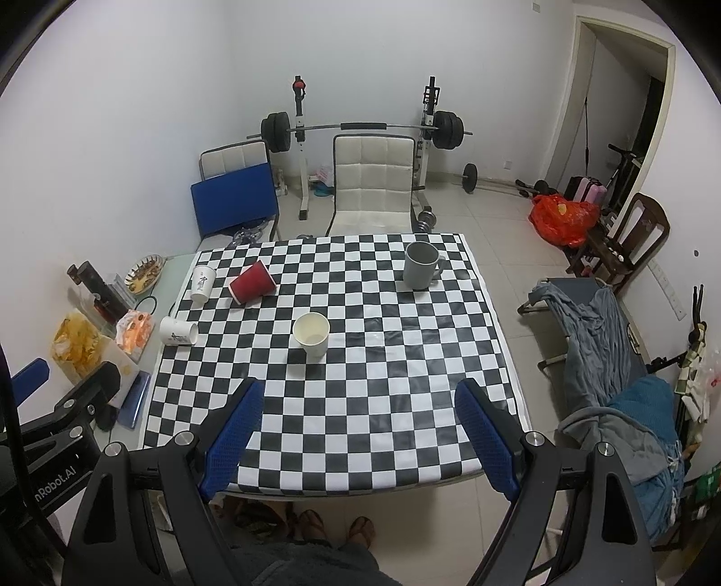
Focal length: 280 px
How far does the point at (465, 309) lie from the point of view of this shot? 2.3 feet
Range to the point at (495, 171)? 8.0 feet
Need the farther of the point at (523, 437) and the point at (483, 86) from the camera. the point at (483, 86)
Please compute the straight-line distance between the point at (210, 432) and the point at (436, 191). 8.9 feet
